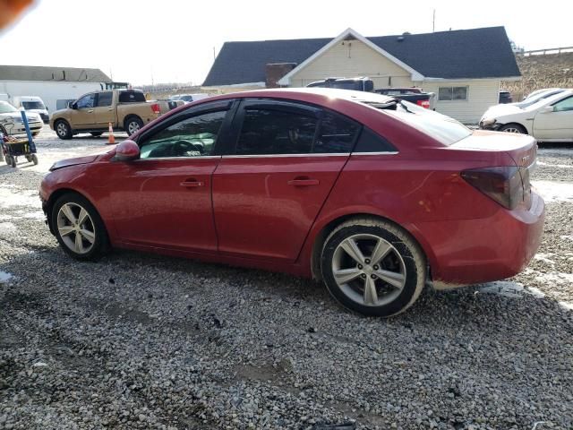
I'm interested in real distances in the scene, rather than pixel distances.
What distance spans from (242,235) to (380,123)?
1.37 m

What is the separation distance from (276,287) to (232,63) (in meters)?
27.4

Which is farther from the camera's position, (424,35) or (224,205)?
(424,35)

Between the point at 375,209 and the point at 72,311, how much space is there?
242cm

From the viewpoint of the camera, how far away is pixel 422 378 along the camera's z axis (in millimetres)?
2580

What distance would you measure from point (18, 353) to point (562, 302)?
12.6 feet

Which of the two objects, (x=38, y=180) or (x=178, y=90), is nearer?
(x=38, y=180)

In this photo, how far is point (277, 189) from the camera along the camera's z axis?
3.41 metres

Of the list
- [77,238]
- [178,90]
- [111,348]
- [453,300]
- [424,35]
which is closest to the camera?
[111,348]

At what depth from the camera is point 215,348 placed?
116 inches

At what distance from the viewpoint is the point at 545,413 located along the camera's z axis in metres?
2.26

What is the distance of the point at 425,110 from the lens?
397 centimetres

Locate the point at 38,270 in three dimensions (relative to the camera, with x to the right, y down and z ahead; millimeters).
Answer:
(-2382, 536, 4359)

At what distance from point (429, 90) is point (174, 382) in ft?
81.8

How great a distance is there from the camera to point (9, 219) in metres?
6.33

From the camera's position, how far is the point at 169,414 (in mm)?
2346

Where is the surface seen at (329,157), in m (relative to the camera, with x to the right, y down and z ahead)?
(0.31, -0.41, 3.26)

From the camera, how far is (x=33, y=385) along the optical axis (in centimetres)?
259

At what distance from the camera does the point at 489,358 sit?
2.75 metres

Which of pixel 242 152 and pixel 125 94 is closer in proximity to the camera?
pixel 242 152

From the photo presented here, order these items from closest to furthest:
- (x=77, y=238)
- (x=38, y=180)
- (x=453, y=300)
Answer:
(x=453, y=300)
(x=77, y=238)
(x=38, y=180)

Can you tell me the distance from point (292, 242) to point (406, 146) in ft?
3.58

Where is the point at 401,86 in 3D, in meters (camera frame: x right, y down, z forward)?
(6.22, -6.94, 24.58)
